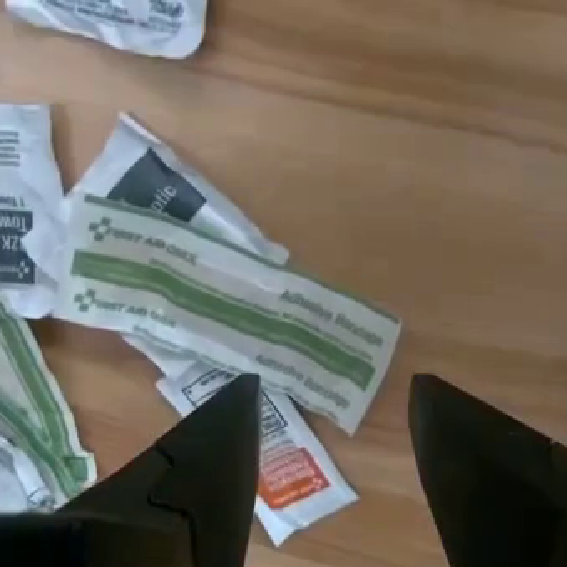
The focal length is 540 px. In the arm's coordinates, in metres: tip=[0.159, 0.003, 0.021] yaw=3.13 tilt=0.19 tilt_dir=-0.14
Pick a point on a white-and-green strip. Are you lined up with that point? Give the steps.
White-and-green strip: at (233, 310)
Going straight down, the gripper lands at: (360, 325)
Gap right in the picture ≈ -0.034 m
Gap up in the picture ≈ 0.003 m
Picture right, in the arm's axes = (cos(yaw), sin(yaw)) = (cos(3.13), sin(3.13)) = (-1.000, 0.012)
Picture up, in the arm's axes = (-sin(yaw), cos(yaw)) = (-0.012, -1.000)
Move = gap right × picture right + gap up × picture up = -0.034 × (-1.000, 0.012) + 0.003 × (-0.012, -1.000) = (0.034, -0.003) m
Goal = tip + move = (0.159, 0.003) + (0.034, -0.003) = (0.193, 0.000) m
Length of the move = √(0.034² + (-0.003)²) = 0.034 m
Lined up (within 0.02 m)? 0.034 ≥ 0.02, so no
